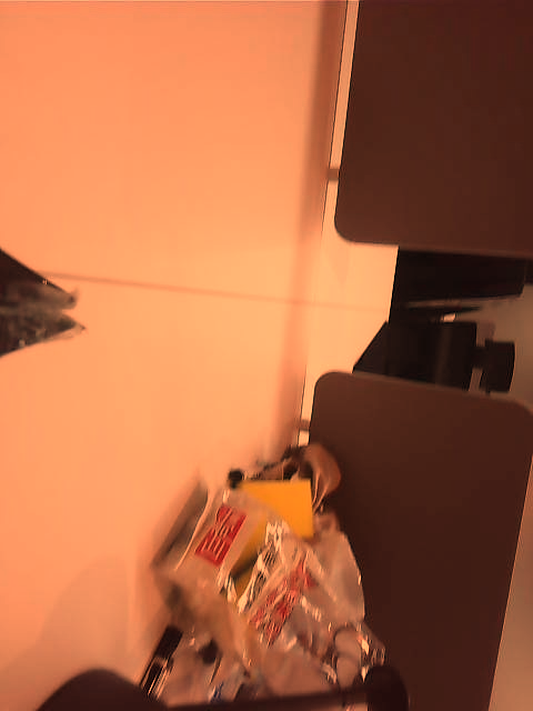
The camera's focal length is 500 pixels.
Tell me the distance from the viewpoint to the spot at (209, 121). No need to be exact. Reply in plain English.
The depth is 46 cm.
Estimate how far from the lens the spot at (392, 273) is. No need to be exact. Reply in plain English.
About 143 cm.
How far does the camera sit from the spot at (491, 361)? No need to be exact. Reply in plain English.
Roughly 288 cm from the viewpoint.
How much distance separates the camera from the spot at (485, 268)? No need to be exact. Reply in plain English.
It's 265 cm away.
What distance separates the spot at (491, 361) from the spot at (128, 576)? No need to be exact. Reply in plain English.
roughly 281 cm
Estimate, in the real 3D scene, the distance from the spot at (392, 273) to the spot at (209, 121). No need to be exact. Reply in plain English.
Best guess: 106 cm.
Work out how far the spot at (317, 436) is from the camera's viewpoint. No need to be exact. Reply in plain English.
That's 82 cm.
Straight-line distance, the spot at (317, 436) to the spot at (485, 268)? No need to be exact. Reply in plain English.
It's about 220 cm.
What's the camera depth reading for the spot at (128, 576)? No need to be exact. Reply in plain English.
Somewhere near 44 cm.
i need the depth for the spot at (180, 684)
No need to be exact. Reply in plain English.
Estimated at 57 cm.
